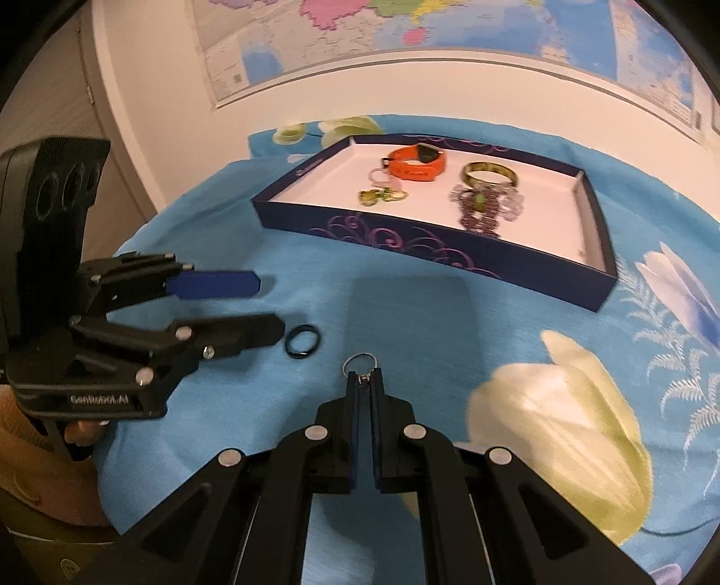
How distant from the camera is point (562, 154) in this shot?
239 millimetres

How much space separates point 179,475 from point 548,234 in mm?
305

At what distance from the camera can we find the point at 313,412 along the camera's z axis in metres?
0.127

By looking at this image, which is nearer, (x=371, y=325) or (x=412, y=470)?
(x=412, y=470)

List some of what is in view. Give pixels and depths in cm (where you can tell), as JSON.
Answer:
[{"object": "silver ring", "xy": [359, 361]}, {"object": "blue floral cloth", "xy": [563, 405], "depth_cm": 10.2}]

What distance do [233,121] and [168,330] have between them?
0.642 metres

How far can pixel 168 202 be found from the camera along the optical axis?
97.5 centimetres

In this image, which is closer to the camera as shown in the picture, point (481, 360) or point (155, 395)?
point (155, 395)

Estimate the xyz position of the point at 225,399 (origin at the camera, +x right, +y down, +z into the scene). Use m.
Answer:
(-0.078, 0.050, 0.138)

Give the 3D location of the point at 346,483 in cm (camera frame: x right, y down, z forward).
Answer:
(-0.4, 4.8, 6.7)

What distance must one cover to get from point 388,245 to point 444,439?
14.4 centimetres

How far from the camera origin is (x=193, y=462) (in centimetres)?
11.4

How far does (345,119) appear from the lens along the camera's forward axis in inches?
14.68

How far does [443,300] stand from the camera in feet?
0.519

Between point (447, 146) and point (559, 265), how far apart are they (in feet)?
0.720

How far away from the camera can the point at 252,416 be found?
0.425 feet

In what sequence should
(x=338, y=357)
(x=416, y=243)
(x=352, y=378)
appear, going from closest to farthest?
(x=352, y=378) < (x=338, y=357) < (x=416, y=243)

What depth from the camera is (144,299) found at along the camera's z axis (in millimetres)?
132
